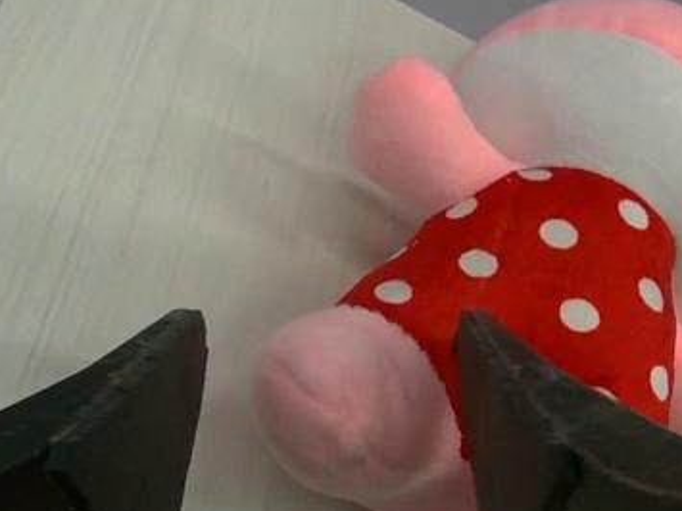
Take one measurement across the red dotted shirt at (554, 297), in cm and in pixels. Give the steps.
Actual span ~ 7.1 cm
Edge pixels: (358, 305), (671, 293)
Span in pixels = sqrt((671 - 358)**2 + (305 - 293)**2) = 313 px
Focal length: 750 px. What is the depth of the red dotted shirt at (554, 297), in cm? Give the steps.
Distance = focal length * actual span / span in pixels = 750 * 7.1 / 313 = 17.0 cm
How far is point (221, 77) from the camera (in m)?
0.222
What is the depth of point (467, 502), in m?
0.150
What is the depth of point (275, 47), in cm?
23.6
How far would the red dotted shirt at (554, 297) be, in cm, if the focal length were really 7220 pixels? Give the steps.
Distance = focal length * actual span / span in pixels = 7220 * 7.1 / 313 = 163.8 cm
